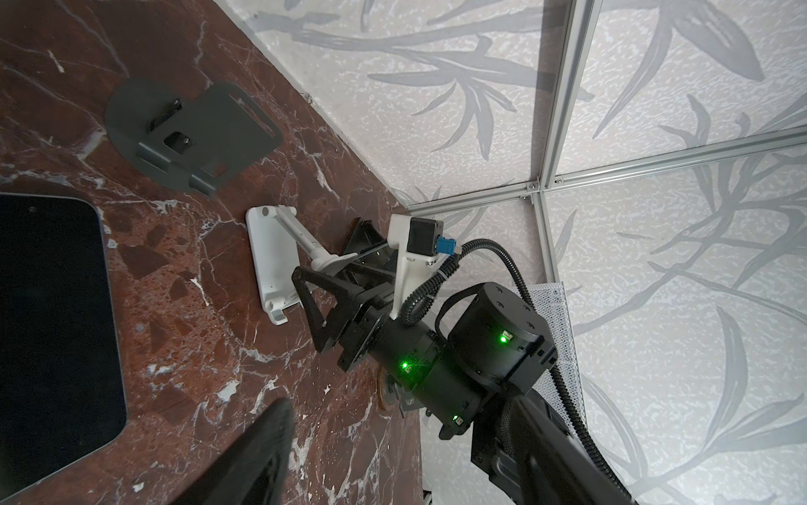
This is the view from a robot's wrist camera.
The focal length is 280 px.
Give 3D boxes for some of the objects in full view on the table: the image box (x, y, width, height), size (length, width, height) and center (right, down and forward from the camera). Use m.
- dark gray metal stand: [105, 78, 177, 119], [0.087, 0.063, 0.096], [-0.159, -0.093, 0.219] m

